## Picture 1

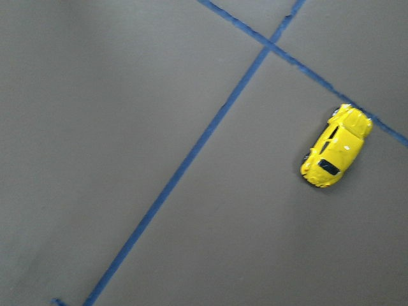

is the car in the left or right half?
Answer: Right
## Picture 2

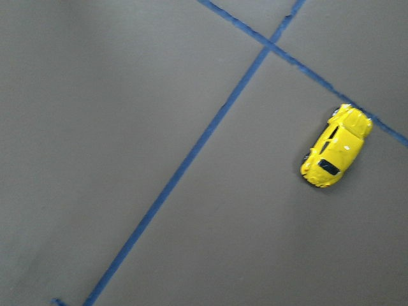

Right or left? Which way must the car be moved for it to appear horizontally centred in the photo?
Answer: Left
